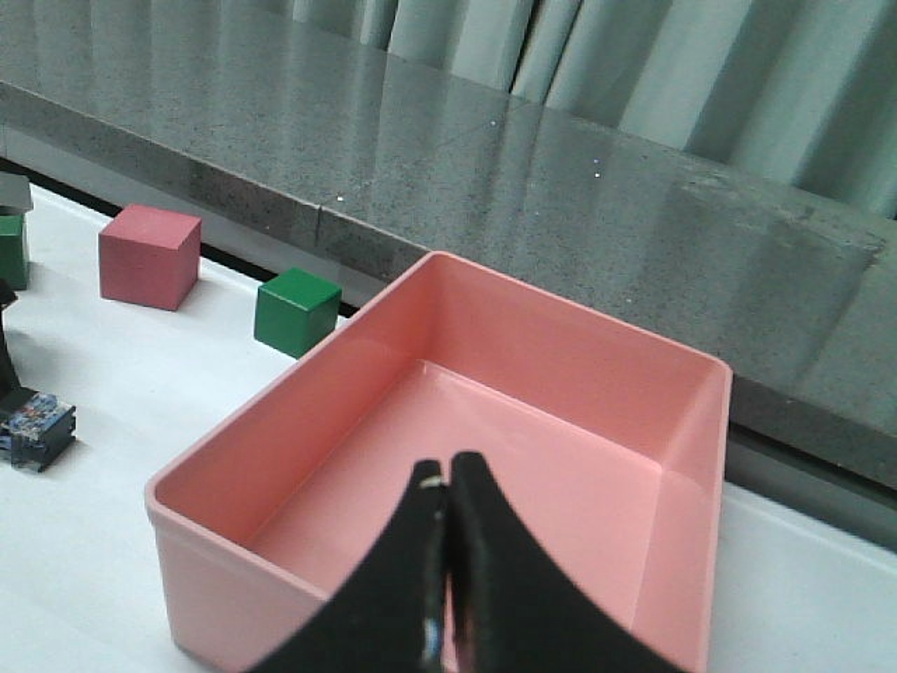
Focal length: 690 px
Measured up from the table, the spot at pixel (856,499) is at 28 mm.
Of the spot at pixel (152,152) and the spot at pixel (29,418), the spot at pixel (152,152) is higher.
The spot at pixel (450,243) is 95 mm above the table.
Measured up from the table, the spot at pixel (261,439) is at 75 mm.
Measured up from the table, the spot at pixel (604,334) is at 93 mm.
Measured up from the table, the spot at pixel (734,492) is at 0 mm.
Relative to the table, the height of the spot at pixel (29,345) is 0 mm.
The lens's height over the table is 340 mm.
